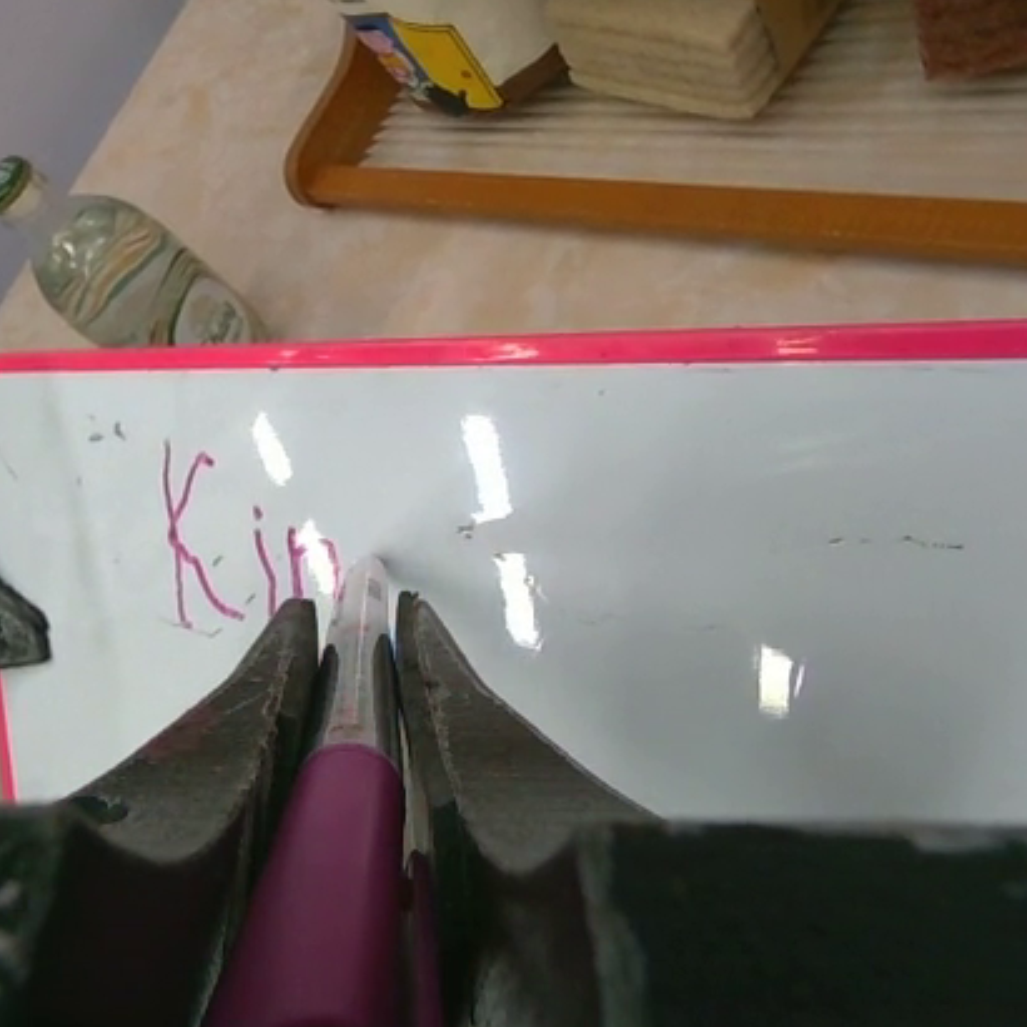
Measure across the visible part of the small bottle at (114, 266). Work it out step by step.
Real size ≈ 6.3 cm
Edges: (65, 322), (155, 221)
Size in the image = √((155 - 65)² + (322 - 221)²) = 135 px
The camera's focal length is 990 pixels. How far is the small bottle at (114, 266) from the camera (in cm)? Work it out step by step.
Distance from the camera = focal length · real size / size in the image = 990 · 6.3 / 135 = 46.2 cm
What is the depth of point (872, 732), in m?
0.162
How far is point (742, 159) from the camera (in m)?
0.415
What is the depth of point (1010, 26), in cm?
34.0
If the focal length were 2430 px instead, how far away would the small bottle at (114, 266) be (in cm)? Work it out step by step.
Distance from the camera = focal length · real size / size in the image = 2430 · 6.3 / 135 = 113.4 cm
